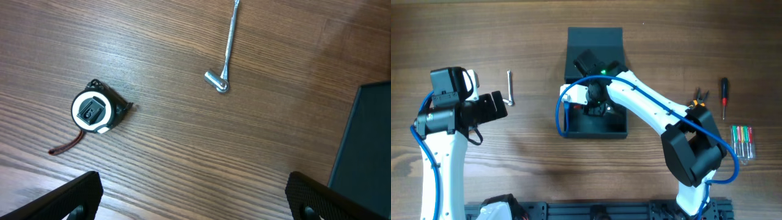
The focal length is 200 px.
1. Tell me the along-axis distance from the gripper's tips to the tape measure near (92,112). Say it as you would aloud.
One hundred thirty-three millimetres
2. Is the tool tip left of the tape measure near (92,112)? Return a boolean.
False
